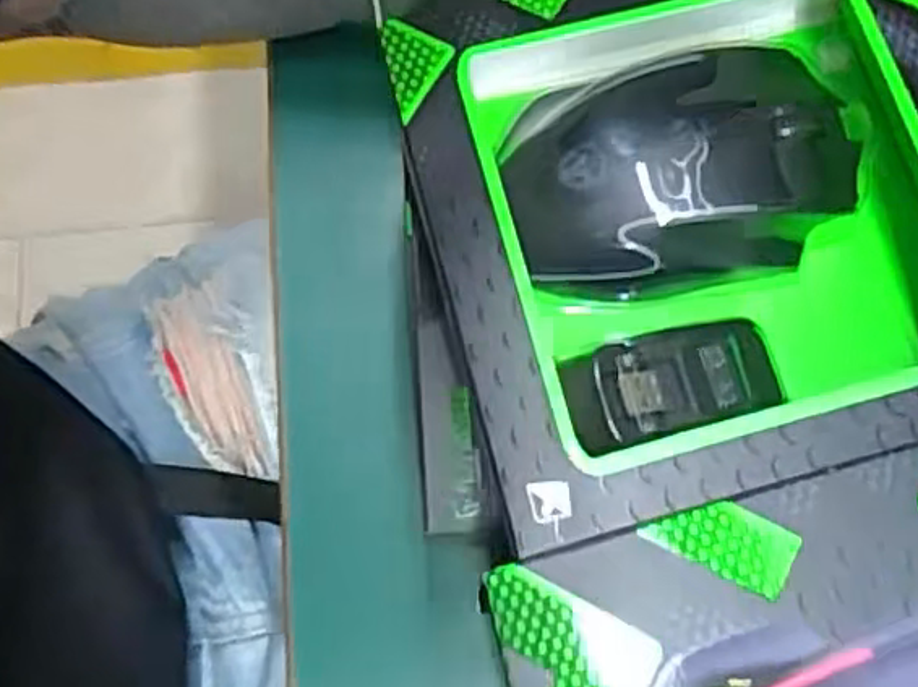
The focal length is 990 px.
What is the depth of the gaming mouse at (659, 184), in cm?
30.7
